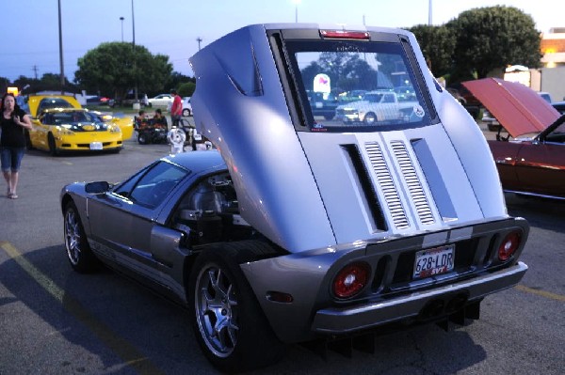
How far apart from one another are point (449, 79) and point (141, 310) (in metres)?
51.5

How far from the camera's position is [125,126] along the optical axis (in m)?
19.9

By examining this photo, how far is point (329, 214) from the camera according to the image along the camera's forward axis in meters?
3.41

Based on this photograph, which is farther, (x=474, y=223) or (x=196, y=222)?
(x=196, y=222)

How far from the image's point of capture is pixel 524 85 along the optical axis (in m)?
9.02

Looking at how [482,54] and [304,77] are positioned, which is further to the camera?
[482,54]

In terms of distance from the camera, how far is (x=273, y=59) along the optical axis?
377 centimetres

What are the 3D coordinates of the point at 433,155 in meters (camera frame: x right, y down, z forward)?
(0.95, -0.20, 3.93)

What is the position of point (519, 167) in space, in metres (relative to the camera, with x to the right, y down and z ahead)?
(3.11, -0.26, 8.26)

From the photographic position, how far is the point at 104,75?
68500 millimetres

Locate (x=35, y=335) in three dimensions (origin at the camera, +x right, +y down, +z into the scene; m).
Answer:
(-1.69, 1.02, 4.29)

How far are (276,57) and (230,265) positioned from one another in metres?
1.29

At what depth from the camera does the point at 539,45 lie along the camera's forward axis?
2069 inches

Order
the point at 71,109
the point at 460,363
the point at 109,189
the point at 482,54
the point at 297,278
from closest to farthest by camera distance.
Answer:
the point at 297,278 → the point at 460,363 → the point at 109,189 → the point at 71,109 → the point at 482,54

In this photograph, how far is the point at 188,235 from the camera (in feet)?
13.5

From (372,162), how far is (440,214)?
509 mm

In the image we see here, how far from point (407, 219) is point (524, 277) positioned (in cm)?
251

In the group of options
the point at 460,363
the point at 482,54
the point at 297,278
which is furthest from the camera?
the point at 482,54

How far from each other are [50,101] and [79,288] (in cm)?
1801

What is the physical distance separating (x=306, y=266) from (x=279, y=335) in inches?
17.7

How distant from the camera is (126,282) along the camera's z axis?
18.1 ft

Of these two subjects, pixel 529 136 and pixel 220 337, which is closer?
pixel 220 337

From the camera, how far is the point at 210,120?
388 cm
